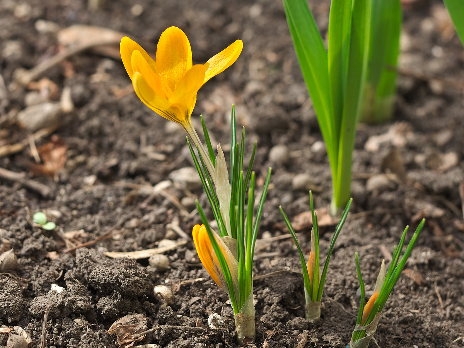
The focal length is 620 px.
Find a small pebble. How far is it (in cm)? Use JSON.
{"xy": [39, 116], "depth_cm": 30.7}
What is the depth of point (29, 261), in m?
0.229
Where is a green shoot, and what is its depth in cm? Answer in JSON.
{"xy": [231, 226], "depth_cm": 20.3}
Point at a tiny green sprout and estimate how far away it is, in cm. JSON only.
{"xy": [314, 263], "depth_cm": 20.3}
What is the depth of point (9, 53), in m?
0.348
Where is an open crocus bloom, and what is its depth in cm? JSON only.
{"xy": [172, 74], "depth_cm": 18.7}
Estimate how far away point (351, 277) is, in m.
0.239
